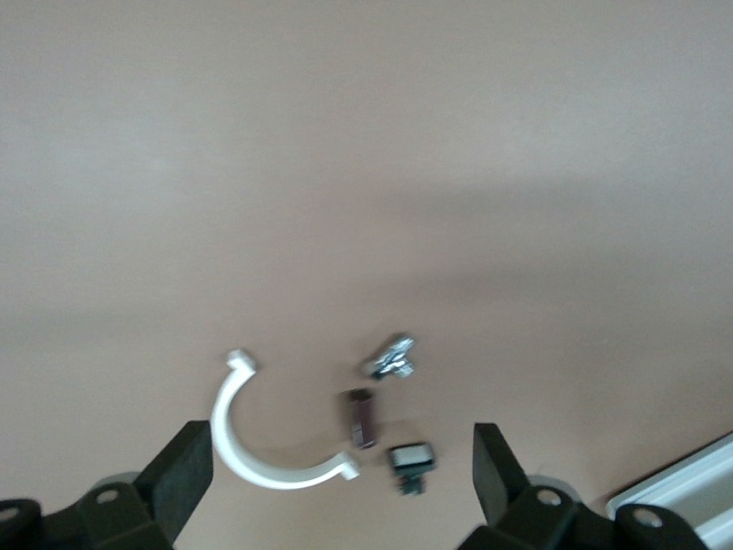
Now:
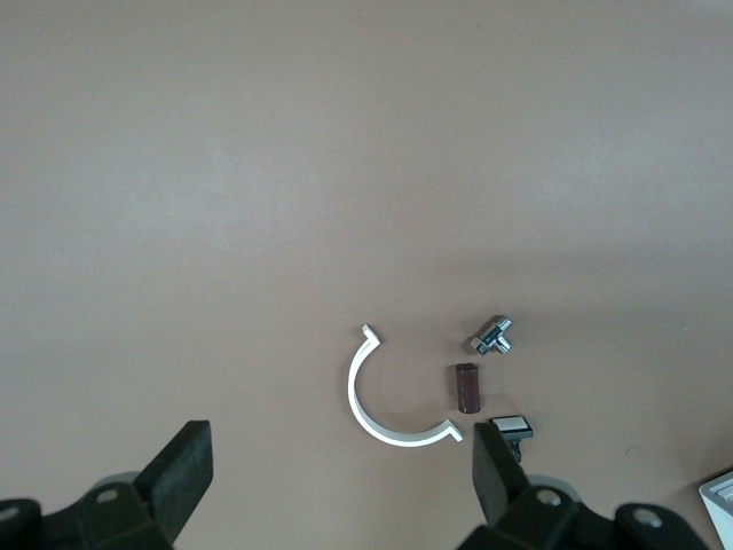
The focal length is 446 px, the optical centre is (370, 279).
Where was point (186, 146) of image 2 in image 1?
out of view
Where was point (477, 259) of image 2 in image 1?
[372, 267]
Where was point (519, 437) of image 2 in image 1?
[420, 471]
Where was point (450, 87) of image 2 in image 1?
[336, 47]
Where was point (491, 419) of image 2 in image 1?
[391, 450]
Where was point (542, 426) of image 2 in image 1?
[448, 452]
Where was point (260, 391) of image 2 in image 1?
[105, 433]
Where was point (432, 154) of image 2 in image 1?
[313, 135]
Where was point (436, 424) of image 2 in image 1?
[327, 458]
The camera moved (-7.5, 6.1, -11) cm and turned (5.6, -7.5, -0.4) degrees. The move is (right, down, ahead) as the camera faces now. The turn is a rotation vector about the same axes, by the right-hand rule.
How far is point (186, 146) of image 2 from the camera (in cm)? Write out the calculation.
Match in image 1: out of view, so can't triangulate
Depth ≈ 56.1 cm
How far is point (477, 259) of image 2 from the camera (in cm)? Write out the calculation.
Match in image 1: (372, 267)
Lens distortion: small
Corrected for the turn = (372, 267) rotated by (-5.6, 7.5, 0.4) degrees = (431, 311)
Parallax in y = 311 - 259 = 52 px
Pixels from centre = 311 - 279 = 32 px
Depth = (focal length * move down - pixels from centre * move ahead) / parallax = (446 * 6.1 - 32 * (-11)) / 52 = (2720.6 - (-352)) / 52 = 3072.6 / 52 = 59.1 cm
